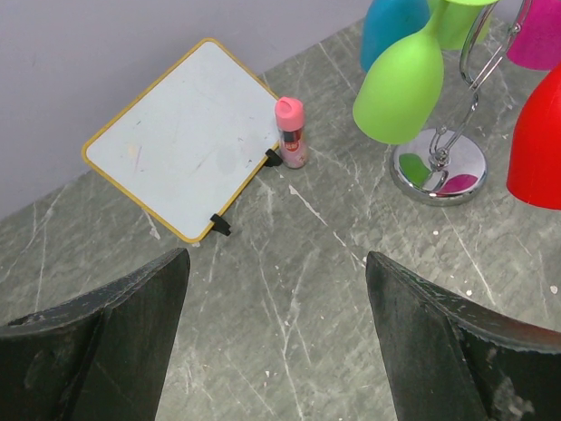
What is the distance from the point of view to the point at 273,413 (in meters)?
0.425

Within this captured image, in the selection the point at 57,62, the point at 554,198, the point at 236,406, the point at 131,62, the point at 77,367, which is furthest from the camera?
the point at 131,62

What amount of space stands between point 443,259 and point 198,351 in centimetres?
36.1

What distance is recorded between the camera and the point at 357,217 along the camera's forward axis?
548 mm

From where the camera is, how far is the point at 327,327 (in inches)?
18.45

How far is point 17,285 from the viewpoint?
0.559 m

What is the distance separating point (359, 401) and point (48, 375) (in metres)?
0.433

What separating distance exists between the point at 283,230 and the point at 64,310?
0.473 m

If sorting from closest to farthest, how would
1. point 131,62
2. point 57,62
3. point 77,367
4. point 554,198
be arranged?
point 77,367 < point 554,198 < point 57,62 < point 131,62

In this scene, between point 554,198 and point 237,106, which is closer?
point 554,198

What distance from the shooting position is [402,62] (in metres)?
0.330

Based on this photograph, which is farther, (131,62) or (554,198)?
(131,62)

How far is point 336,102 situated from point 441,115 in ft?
0.628

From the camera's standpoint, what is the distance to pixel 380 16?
15.57 inches

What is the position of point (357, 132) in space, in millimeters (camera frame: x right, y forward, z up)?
(138, 637, 140)

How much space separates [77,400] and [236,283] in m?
0.453

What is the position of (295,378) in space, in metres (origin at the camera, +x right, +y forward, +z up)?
(0.018, 0.441, -0.211)

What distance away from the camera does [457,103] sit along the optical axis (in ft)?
2.114

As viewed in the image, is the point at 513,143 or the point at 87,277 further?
the point at 87,277

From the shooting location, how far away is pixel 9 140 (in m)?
0.554

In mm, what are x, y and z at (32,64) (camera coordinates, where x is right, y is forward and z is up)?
(-356, 504, 208)

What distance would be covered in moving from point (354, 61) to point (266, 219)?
1.333ft

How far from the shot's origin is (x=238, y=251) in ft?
1.782
